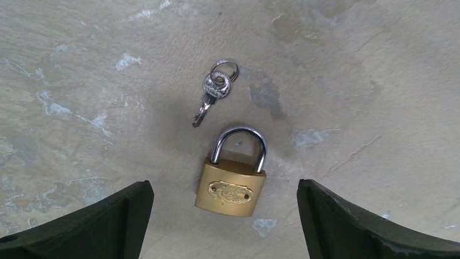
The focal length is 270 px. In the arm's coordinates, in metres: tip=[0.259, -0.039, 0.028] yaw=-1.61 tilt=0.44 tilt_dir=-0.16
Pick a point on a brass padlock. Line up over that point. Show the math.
Brass padlock: at (233, 179)
Spot straight below the gripper: (225, 177)
Error right in the picture ≈ 0.004 m
Error up in the picture ≈ -0.001 m
Picture right, in the arm's axes = (cos(yaw), sin(yaw)) = (cos(-1.61), sin(-1.61)) = (-0.039, -0.999)
Picture up, in the arm's axes = (-sin(yaw), cos(yaw)) = (0.999, -0.039)
Move = error right × picture right + error up × picture up = 0.004 × (-0.039, -0.999) + (-0.001) × (0.999, -0.039) = (-0.001, -0.004) m
New position = tip + move = (0.259, -0.039) + (-0.001, -0.004) = (0.258, -0.043) m
Distance to move = √((-0.001)² + (-0.004)²) = 0.004 m
Already lined up (within 0.02 m)? 0.004 < 0.02, so yes
